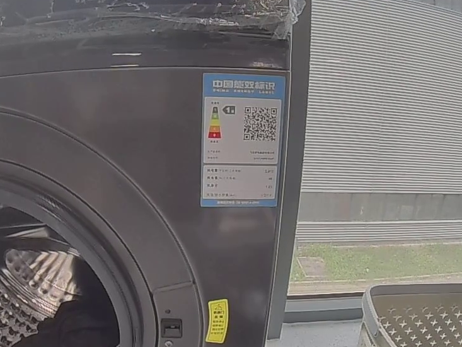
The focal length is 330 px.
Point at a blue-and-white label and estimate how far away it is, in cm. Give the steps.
Location: (242, 107)
Endpoints: (241, 206), (244, 73)
Span in the image = sqrt((244 - 241)^2 + (206 - 73)^2) = 133 px
Physical span ≈ 11.0 cm
Depth = focal length * physical span / span in the image = 330 * 11.0 / 133 = 27.3 cm
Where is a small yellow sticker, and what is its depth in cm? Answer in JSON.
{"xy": [217, 329], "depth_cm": 32.2}
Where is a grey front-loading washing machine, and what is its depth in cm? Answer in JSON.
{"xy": [44, 130], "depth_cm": 26.3}
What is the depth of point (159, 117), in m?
0.258
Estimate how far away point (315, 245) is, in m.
1.021
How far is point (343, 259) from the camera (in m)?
1.037
